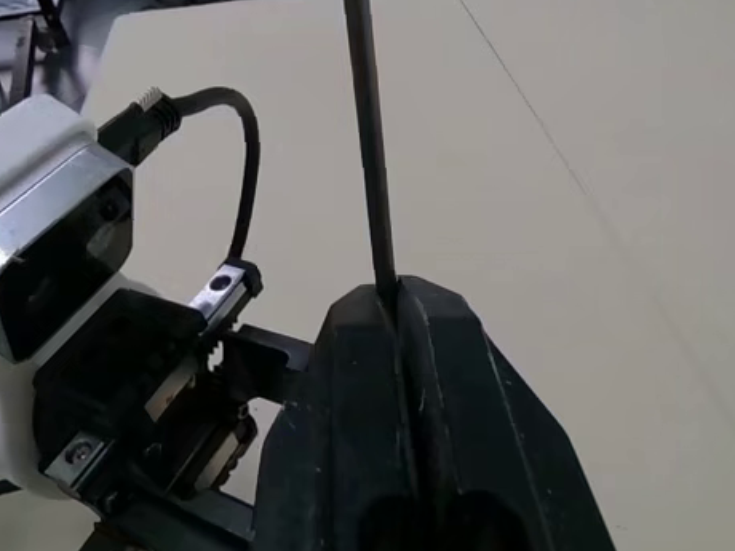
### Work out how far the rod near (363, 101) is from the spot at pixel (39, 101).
8.9 centimetres.

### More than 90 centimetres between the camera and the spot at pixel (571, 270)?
Nope.

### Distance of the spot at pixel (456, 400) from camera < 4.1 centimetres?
Nope.

